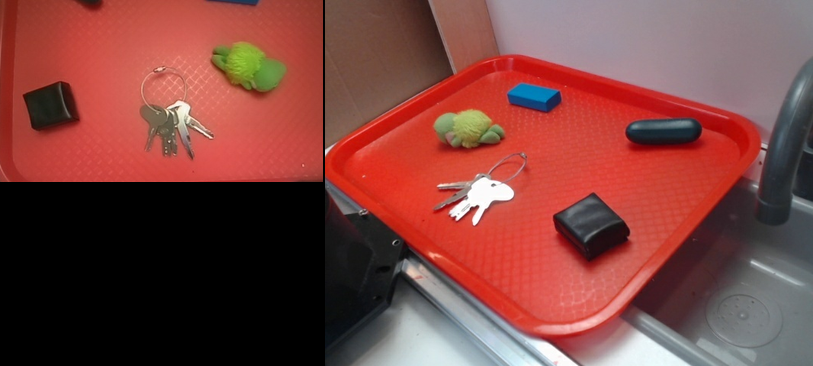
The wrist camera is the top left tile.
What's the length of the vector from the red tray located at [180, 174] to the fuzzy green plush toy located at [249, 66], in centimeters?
13.2
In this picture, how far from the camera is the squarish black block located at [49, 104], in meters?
0.273
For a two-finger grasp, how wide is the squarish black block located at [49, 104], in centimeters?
4.8
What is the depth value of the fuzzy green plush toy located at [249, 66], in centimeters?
26.7
